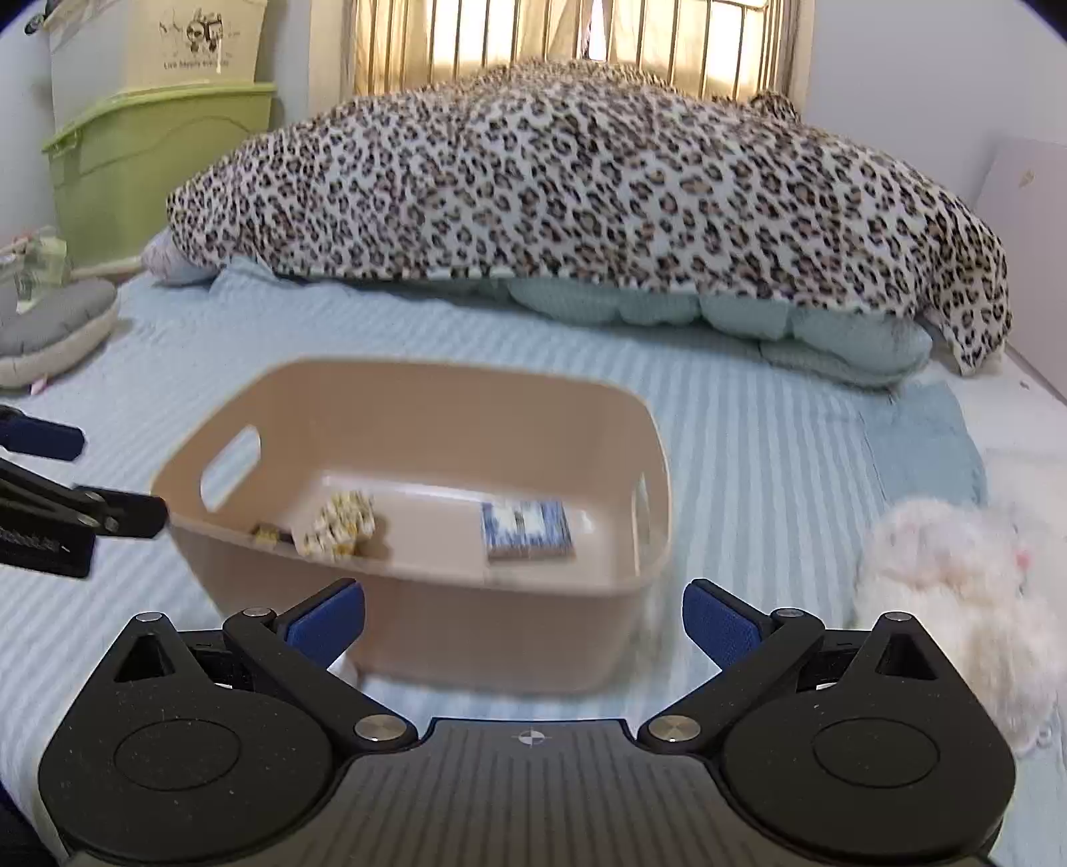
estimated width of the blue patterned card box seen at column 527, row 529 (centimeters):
6.4
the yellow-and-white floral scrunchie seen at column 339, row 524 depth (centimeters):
33.3
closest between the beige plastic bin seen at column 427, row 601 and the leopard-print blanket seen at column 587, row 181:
beige plastic bin
